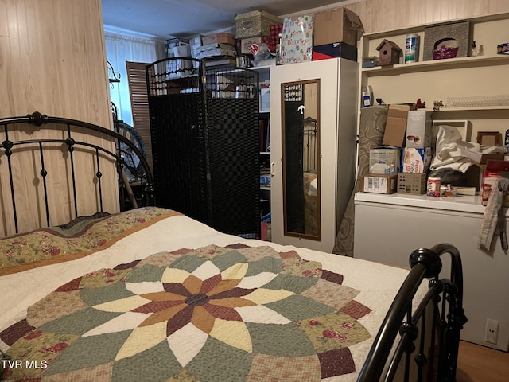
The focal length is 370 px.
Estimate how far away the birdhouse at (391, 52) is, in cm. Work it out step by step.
Edges: (376, 50), (402, 50)
Actual span ≈ 20.2 cm
Span in the image = 402 − 376 = 26 px
Distance from the camera = focal length × actual span / span in the image = 370 × 20.2 / 26 = 287.5 cm
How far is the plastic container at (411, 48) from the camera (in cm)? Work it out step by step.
Edges: (413, 33), (411, 62)
Actual span ≈ 22.0 cm
Span in the image = √((413 − 411)² + (62 − 33)²) = 29 px
Distance from the camera = focal length × actual span / span in the image = 370 × 22.0 / 29 = 280.7 cm
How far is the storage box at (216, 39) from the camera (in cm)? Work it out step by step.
Edges: (201, 39), (235, 39)
Actual span ≈ 33.3 cm
Span in the image = 235 − 201 = 34 px
Distance from the camera = focal length × actual span / span in the image = 370 × 33.3 / 34 = 362.4 cm
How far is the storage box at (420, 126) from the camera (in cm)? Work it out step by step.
Edges: (418, 109), (418, 148)
Actual span ≈ 26.6 cm
Span in the image = 148 − 109 = 39 px
Distance from the camera = focal length × actual span / span in the image = 370 × 26.6 / 39 = 252.4 cm
